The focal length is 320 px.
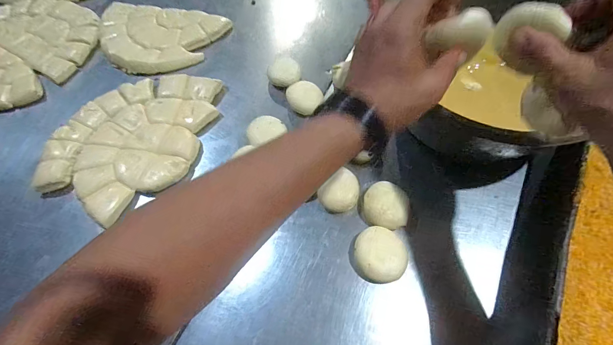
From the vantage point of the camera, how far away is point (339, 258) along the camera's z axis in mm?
395

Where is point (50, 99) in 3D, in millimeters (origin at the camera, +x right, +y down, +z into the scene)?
(-472, -135, 586)

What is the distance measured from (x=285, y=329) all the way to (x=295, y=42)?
48.5 centimetres

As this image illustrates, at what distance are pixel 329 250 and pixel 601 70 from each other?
302mm

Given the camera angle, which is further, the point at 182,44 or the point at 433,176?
the point at 182,44

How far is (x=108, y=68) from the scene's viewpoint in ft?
1.99

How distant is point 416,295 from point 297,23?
0.52 m

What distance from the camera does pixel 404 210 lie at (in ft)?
1.29

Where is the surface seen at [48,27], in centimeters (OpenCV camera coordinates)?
(-52.7, -29.7, 65.0)

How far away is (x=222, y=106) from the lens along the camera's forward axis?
52.2 cm

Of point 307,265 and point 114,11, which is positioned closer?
point 307,265

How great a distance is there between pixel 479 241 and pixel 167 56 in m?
0.59

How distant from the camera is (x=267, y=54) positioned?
23.10 inches

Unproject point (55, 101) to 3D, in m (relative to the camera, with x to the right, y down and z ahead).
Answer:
(-0.462, -0.131, 0.586)

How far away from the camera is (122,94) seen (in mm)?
537

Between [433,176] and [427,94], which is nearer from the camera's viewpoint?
[427,94]

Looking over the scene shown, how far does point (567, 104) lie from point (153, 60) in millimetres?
605

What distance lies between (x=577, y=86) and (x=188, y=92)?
0.49 m

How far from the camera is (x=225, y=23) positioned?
24.30 inches

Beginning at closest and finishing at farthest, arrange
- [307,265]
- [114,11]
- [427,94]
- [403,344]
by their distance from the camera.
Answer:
1. [427,94]
2. [403,344]
3. [307,265]
4. [114,11]

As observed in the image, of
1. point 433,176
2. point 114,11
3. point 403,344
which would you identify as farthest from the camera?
point 114,11

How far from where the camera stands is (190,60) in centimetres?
58.1

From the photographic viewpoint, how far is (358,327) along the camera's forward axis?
359mm
